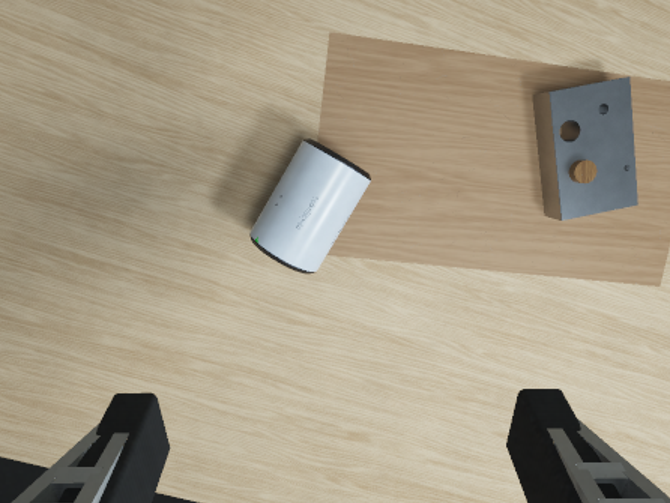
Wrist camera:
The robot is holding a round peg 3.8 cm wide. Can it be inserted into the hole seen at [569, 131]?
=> no
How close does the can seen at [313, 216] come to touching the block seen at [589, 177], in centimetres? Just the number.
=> 18.6
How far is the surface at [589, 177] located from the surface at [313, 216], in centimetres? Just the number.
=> 27.7
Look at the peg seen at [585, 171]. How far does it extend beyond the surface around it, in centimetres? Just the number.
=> 1.0
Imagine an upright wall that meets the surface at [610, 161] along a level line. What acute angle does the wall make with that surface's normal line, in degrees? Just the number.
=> 0
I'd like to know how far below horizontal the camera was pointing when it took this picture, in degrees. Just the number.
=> 76
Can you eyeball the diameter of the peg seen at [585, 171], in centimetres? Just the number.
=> 2.3
